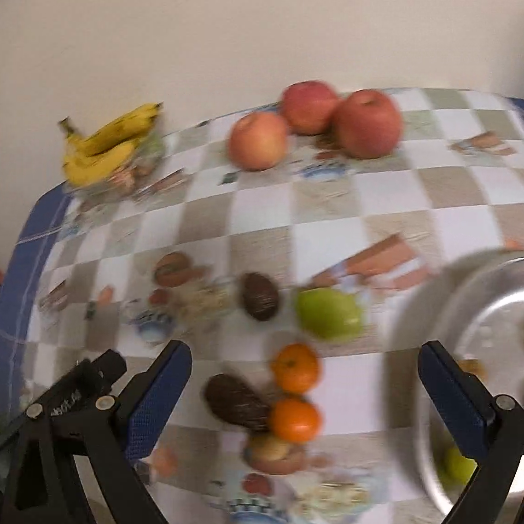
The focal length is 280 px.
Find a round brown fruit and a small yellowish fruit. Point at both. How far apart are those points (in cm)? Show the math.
Round brown fruit: at (260, 294), depth ≈ 21.8 cm
Small yellowish fruit: at (271, 446), depth ≈ 17.0 cm
Gap in the image plane ≈ 10.6 cm
Depth gap = 21.8 − 17.0 = 4.8 cm
Total distance = √(gap in the image plane² + depth gap²) = √(10.6² + 4.8²) = 11.6 cm
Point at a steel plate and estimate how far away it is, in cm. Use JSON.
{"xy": [456, 297], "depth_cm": 18.3}
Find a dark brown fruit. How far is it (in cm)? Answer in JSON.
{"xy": [235, 403], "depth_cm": 18.1}
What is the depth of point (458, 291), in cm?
18.5
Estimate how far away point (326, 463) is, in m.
0.173
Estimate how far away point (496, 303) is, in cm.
19.7
